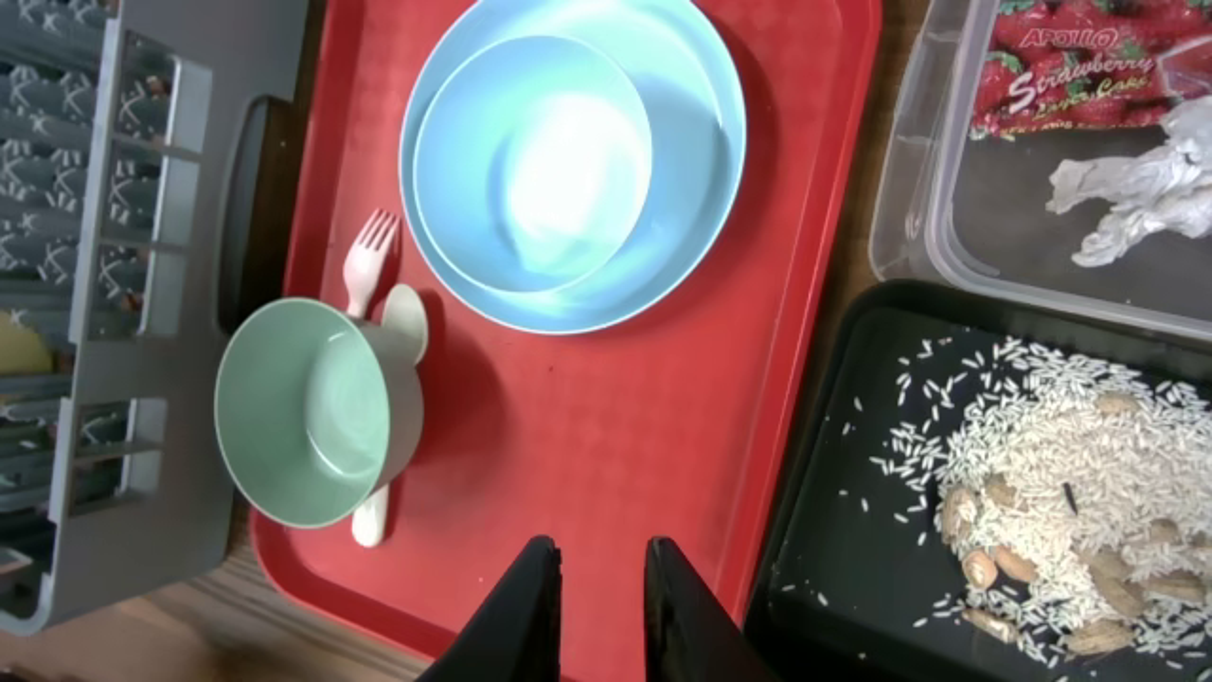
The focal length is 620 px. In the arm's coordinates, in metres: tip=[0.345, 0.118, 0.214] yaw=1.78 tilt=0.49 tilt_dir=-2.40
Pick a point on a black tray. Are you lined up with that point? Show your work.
Black tray: at (843, 552)
Going straight down, the gripper lands at: (717, 406)
Offset right in the image ≈ 0.060 m
Offset up in the image ≈ -0.068 m
Image right, in the arm's axes = (cos(yaw), sin(yaw)) = (cos(1.78), sin(1.78)) = (-0.208, 0.978)
Image up, in the arm's axes = (-sin(yaw), cos(yaw)) = (-0.978, -0.208)
Move = offset right · image right + offset up · image up = 0.060 · (-0.208, 0.978) + (-0.068) · (-0.978, -0.208) = (0.054, 0.073) m
New position = tip + move = (0.345, 0.118) + (0.054, 0.073) = (0.399, 0.191) m
Length of the move = √(0.054² + 0.073²) = 0.091 m
Lined up (within 0.02 m)? 0.091 ≥ 0.02, so no
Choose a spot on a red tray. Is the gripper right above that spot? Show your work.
Red tray: at (603, 442)
Going straight down, the gripper lands at: (717, 406)
Offset right in the image ≈ -0.060 m
Offset up in the image ≈ -0.022 m
Image right, in the arm's axes = (cos(yaw), sin(yaw)) = (cos(1.78), sin(1.78)) = (-0.208, 0.978)
Image up, in the arm's axes = (-sin(yaw), cos(yaw)) = (-0.978, -0.208)
Move = offset right · image right + offset up · image up = -0.060 · (-0.208, 0.978) + (-0.022) · (-0.978, -0.208) = (0.034, -0.054) m
New position = tip + move = (0.345, 0.118) + (0.034, -0.054) = (0.379, 0.064) m
Length of the move = √(0.034² + (-0.054)²) = 0.064 m
Lined up (within 0.02 m)? 0.064 ≥ 0.02, so no
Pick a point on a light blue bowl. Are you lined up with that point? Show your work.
Light blue bowl: at (533, 161)
Going straight down, the gripper lands at: (717, 406)
Offset right in the image ≈ -0.098 m
Offset up in the image ≈ 0.127 m
Image right, in the arm's axes = (cos(yaw), sin(yaw)) = (cos(1.78), sin(1.78)) = (-0.208, 0.978)
Image up, in the arm's axes = (-sin(yaw), cos(yaw)) = (-0.978, -0.208)
Move = offset right · image right + offset up · image up = -0.098 · (-0.208, 0.978) + 0.127 · (-0.978, -0.208) = (-0.104, -0.122) m
New position = tip + move = (0.345, 0.118) + (-0.104, -0.122) = (0.241, -0.004) m
Length of the move = √((-0.104)² + (-0.122)²) = 0.160 m
Lined up (within 0.02 m)? 0.160 ≥ 0.02, so no
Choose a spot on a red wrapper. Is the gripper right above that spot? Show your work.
Red wrapper: at (1095, 63)
Going straight down, the gripper lands at: (717, 406)
Offset right in the image ≈ 0.150 m
Offset up in the image ≈ 0.145 m
Image right, in the arm's axes = (cos(yaw), sin(yaw)) = (cos(1.78), sin(1.78)) = (-0.208, 0.978)
Image up, in the arm's axes = (-sin(yaw), cos(yaw)) = (-0.978, -0.208)
Move = offset right · image right + offset up · image up = 0.150 · (-0.208, 0.978) + 0.145 · (-0.978, -0.208) = (-0.173, 0.117) m
New position = tip + move = (0.345, 0.118) + (-0.173, 0.117) = (0.172, 0.235) m
Length of the move = √((-0.173)² + 0.117²) = 0.209 m
Lined up (within 0.02 m)? 0.209 ≥ 0.02, so no
